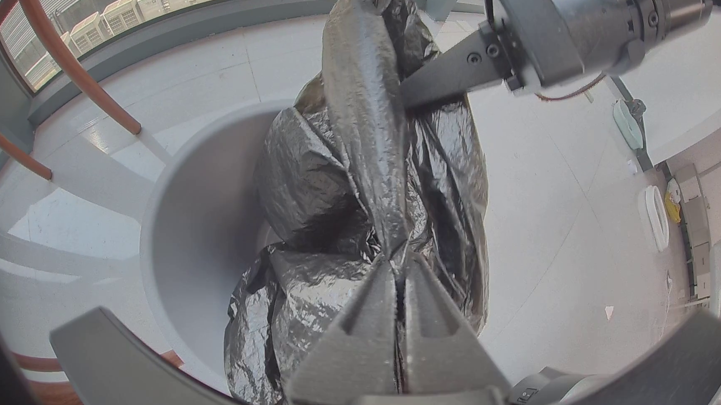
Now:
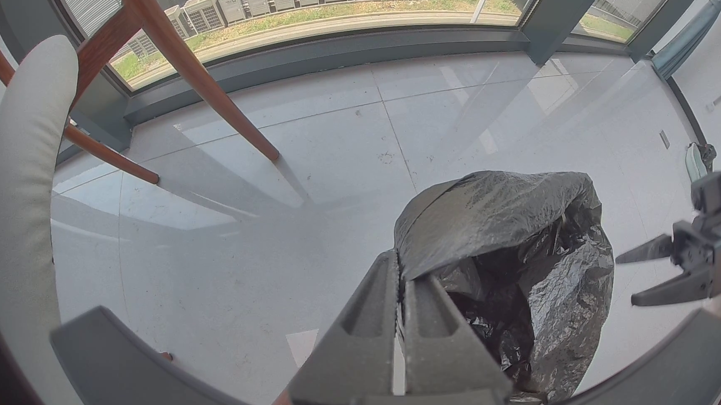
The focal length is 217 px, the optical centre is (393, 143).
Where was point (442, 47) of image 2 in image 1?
[322, 5]
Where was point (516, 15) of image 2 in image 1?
out of view
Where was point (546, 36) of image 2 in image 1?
out of view
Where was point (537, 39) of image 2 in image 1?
out of view
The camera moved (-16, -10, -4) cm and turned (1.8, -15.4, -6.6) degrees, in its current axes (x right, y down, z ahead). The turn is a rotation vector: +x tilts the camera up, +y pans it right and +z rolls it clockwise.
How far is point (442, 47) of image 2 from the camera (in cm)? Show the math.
In image 1: (322, 5)
Lens distortion: too large to triangulate
Estimated depth: about 63.9 cm
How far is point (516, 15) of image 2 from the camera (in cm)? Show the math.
In image 1: out of view, so can't triangulate
Estimated depth: about 69.8 cm
